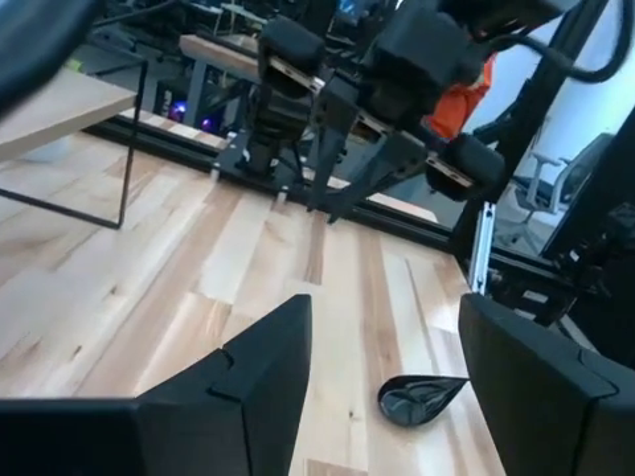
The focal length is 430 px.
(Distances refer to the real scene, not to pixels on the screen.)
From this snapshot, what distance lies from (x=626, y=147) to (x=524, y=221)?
0.992 metres

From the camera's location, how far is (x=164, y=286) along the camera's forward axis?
0.422 metres

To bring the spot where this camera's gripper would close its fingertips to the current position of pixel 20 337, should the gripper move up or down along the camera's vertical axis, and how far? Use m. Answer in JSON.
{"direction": "down", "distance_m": 0.052}

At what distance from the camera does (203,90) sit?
2.133 m

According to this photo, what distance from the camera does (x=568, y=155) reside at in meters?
3.357

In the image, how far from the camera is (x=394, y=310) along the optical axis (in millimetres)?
513

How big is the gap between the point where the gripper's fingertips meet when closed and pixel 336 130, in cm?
20.6

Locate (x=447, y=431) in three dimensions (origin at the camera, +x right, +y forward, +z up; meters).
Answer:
(0.115, 0.365, -0.170)

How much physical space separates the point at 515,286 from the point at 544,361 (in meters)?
0.748

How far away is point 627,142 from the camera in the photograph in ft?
8.609

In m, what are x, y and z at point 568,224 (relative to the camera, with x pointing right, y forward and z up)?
(1.860, 3.032, 0.103)

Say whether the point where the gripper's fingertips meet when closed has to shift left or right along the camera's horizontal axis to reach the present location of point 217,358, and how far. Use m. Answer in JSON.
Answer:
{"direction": "left", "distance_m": 0.035}

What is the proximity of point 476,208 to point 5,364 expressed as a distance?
0.622m

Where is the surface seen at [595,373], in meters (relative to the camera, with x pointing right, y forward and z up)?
(0.043, 0.062, -0.021)

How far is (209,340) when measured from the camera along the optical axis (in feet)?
1.233

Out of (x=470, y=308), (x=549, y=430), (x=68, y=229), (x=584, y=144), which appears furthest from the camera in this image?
(x=584, y=144)

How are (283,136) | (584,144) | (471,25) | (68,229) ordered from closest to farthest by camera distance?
(471,25), (68,229), (283,136), (584,144)

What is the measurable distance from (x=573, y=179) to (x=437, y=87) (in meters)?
3.623

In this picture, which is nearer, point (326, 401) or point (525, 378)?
point (525, 378)

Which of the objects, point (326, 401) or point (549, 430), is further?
point (326, 401)

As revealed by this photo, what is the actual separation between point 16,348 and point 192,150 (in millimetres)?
467

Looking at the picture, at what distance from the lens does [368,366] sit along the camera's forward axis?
1.342 feet

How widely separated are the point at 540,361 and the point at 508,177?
2.147ft

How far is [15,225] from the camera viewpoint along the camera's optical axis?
0.429 m

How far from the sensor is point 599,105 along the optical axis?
10.337 feet

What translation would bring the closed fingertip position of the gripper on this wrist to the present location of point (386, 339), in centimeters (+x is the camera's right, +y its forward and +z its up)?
(5.7, 34.9, -8.9)

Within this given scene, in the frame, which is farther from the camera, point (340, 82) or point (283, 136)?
point (283, 136)
